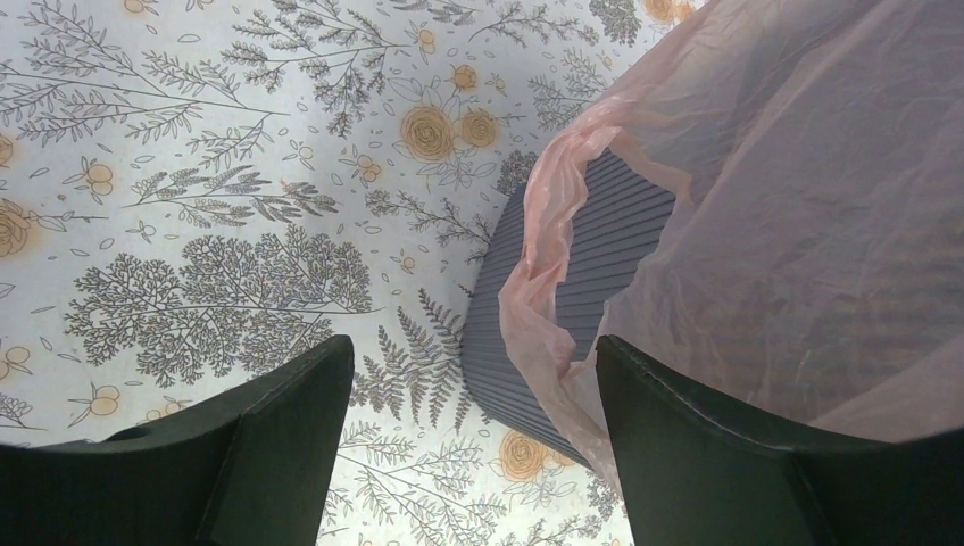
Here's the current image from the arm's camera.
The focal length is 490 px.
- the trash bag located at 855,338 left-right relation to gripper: right
